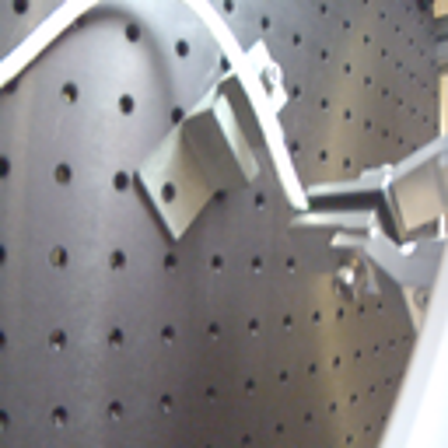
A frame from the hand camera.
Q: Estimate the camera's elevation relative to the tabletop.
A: roughly 5.8 in
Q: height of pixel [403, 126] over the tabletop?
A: roughly 0.0 in
